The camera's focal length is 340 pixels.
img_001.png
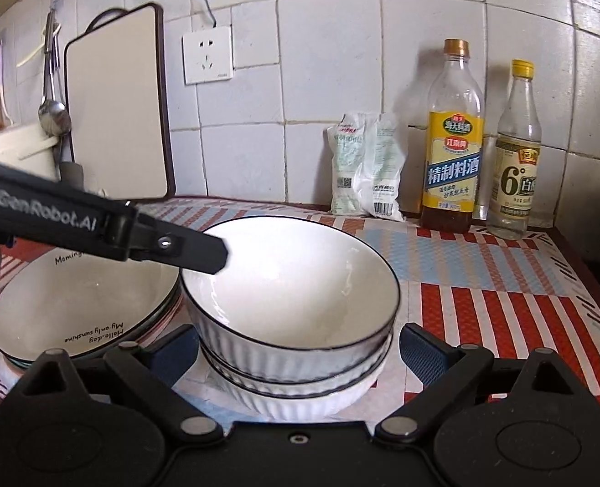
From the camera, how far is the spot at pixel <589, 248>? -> approximately 0.428 m
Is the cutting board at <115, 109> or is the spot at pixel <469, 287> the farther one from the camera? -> the cutting board at <115, 109>
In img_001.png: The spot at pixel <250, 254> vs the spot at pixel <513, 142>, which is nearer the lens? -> the spot at pixel <250, 254>
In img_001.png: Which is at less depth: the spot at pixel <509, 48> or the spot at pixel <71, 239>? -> the spot at pixel <71, 239>
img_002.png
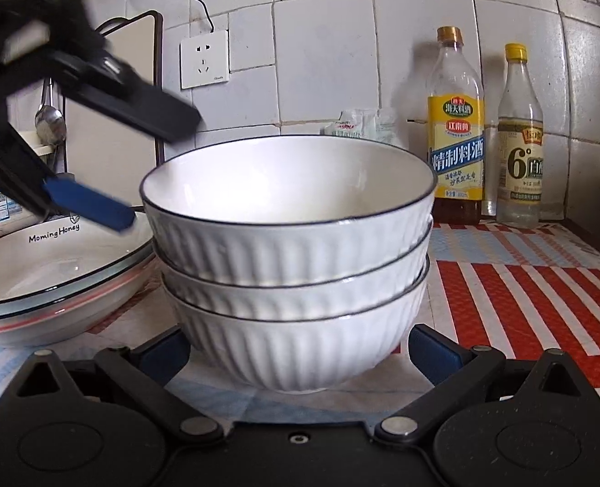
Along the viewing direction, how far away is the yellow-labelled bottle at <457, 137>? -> approximately 0.370 m
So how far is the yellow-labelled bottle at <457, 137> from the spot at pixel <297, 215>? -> approximately 0.304 m
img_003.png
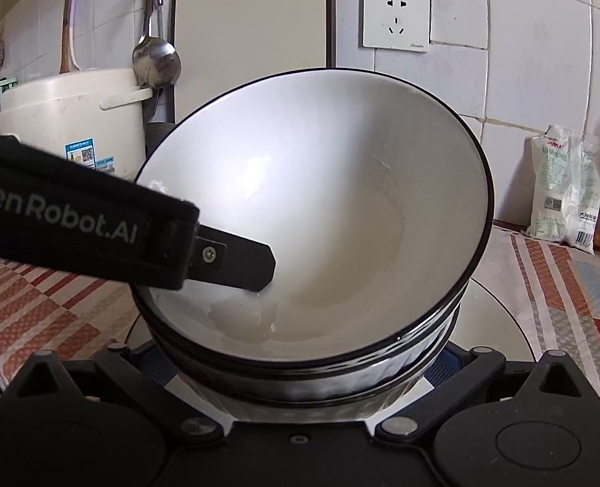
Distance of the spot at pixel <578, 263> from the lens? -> approximately 0.310 m
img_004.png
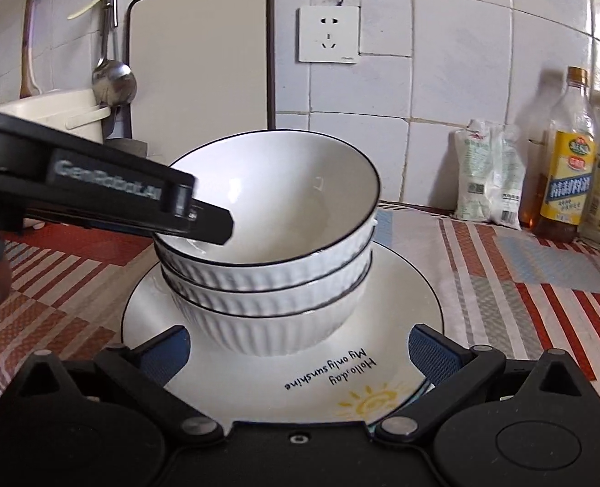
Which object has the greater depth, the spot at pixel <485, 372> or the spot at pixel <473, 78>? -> the spot at pixel <473, 78>
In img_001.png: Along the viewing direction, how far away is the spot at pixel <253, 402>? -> approximately 0.158 m
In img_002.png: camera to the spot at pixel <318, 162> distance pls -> approximately 0.161 m
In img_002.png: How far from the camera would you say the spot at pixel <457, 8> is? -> approximately 0.363 m
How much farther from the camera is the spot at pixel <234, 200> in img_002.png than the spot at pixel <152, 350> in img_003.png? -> 0.060 m
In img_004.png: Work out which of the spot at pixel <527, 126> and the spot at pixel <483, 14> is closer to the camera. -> the spot at pixel <483, 14>
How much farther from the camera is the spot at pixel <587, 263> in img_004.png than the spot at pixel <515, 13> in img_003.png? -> 0.077 m
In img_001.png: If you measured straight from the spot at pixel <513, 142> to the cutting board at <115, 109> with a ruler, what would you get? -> approximately 0.647 m
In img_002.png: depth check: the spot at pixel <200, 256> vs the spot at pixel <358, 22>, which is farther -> the spot at pixel <358, 22>
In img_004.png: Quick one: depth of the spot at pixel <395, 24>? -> approximately 0.388 m
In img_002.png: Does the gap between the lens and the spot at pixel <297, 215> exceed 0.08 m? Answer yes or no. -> yes
